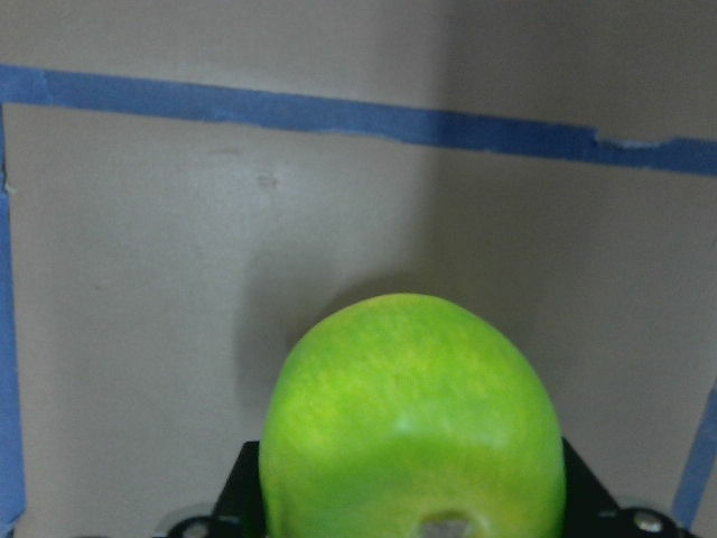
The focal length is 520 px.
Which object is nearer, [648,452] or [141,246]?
[141,246]

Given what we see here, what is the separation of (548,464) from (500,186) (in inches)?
3.07

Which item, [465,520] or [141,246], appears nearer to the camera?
[465,520]

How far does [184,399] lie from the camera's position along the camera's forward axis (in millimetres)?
173

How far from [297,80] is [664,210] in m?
0.12

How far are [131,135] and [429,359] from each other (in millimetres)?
106

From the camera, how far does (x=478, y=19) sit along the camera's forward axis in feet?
0.47

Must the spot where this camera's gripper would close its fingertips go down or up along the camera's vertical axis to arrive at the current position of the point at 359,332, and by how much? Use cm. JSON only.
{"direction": "up", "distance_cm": 3.9}

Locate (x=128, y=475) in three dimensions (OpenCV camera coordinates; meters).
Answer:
(-0.081, 0.071, 0.180)

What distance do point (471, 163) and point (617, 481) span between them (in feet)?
0.41

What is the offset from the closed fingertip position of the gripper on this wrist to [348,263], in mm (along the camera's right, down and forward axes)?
(-16, -60, 0)

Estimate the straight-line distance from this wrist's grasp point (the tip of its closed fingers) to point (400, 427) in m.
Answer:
0.03

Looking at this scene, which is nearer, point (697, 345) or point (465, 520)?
point (465, 520)

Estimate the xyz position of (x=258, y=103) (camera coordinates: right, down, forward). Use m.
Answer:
(-0.029, -0.047, 0.147)

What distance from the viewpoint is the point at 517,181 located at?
6.08 inches

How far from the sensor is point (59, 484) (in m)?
0.18

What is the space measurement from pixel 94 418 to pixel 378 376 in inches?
3.99

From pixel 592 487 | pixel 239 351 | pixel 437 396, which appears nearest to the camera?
pixel 592 487

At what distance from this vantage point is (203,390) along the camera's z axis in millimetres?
172

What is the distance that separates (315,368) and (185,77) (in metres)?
0.09

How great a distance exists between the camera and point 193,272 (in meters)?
0.16

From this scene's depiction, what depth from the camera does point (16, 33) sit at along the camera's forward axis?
0.14 meters

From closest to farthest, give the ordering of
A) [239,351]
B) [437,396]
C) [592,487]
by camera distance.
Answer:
[592,487] < [437,396] < [239,351]

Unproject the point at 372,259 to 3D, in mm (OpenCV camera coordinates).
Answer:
(3, -4, 160)

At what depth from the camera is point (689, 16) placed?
5.61 inches

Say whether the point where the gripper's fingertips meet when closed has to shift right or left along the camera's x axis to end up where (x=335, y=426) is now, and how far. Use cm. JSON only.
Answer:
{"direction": "left", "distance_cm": 1.9}

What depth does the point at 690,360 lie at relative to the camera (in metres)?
0.17
